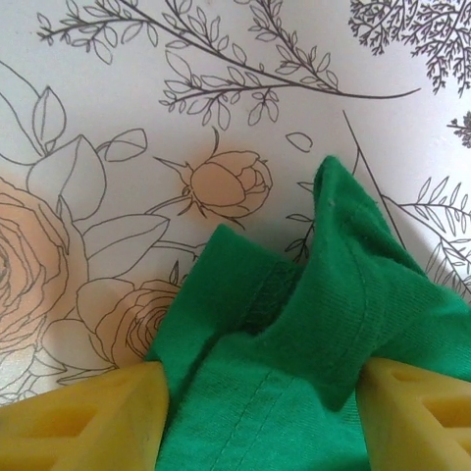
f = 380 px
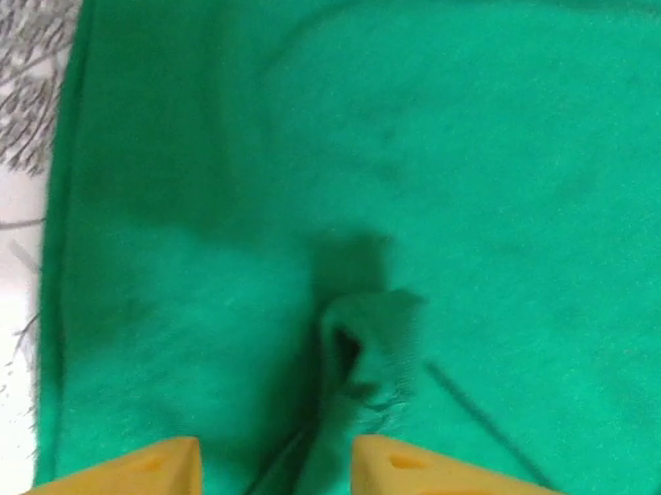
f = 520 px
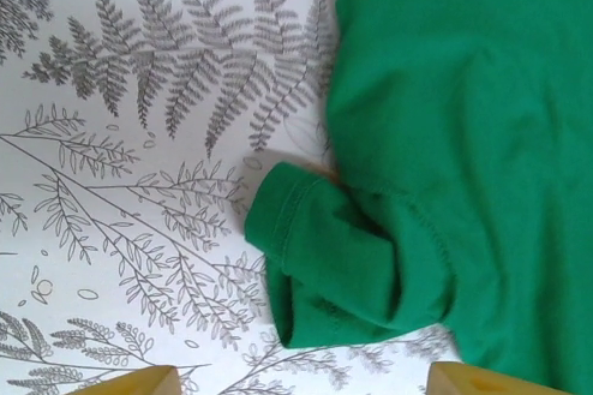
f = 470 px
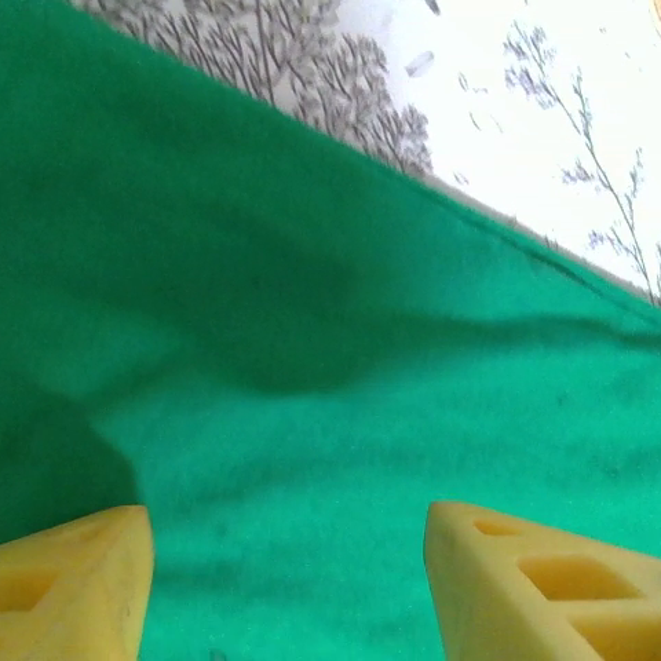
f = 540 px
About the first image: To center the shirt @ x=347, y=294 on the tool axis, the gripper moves 2 centimetres to the right and 2 centimetres up.
